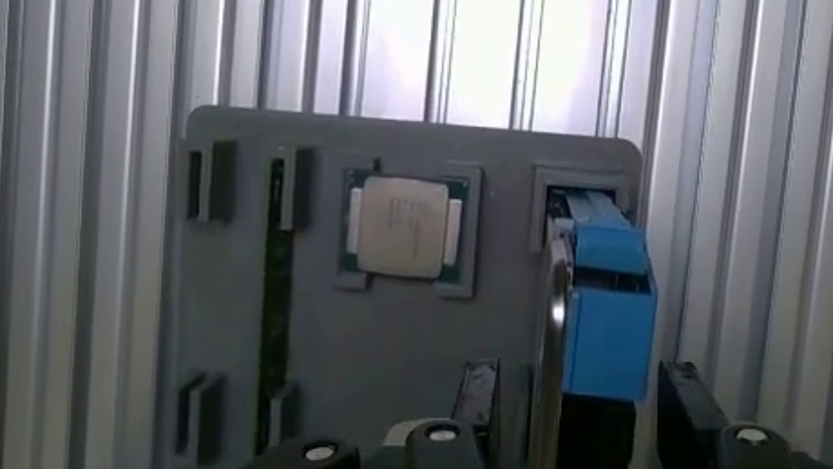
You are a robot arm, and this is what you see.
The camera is 32.4 centimetres above the work surface.
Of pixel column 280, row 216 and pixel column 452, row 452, pixel column 280, row 216 is lower.
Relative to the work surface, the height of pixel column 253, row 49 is 0.0 centimetres.
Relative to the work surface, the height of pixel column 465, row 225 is 1.7 centimetres.
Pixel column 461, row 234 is 1.7 centimetres above the work surface.
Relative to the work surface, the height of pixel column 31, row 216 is 0.0 centimetres.
